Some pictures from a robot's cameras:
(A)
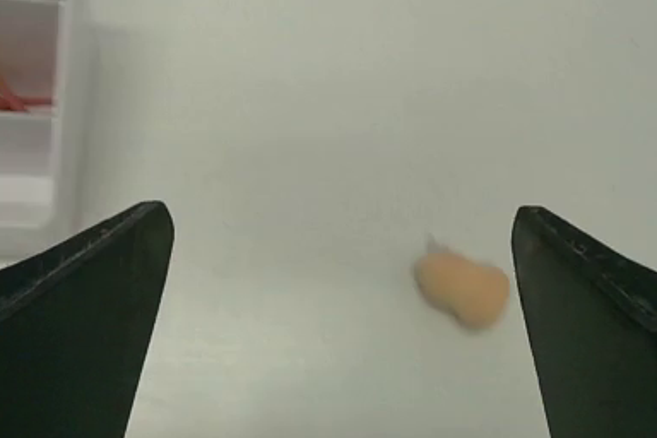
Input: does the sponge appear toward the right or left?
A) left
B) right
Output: B
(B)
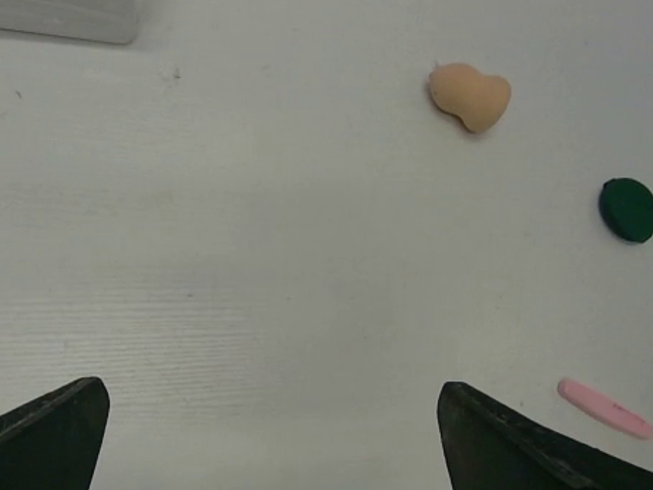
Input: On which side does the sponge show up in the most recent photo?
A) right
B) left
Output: A
